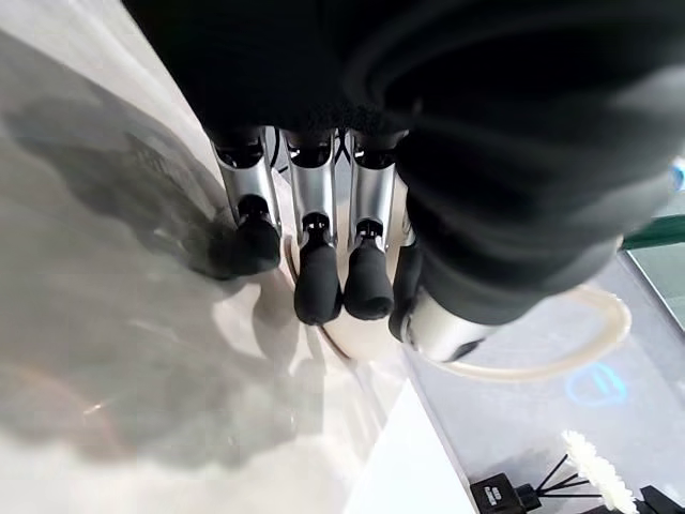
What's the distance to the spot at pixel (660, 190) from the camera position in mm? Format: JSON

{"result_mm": 50}

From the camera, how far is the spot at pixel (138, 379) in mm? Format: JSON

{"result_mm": 71}

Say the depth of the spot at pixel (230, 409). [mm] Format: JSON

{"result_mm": 93}

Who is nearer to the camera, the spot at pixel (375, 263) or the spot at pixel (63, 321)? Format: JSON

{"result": "spot at pixel (63, 321)"}

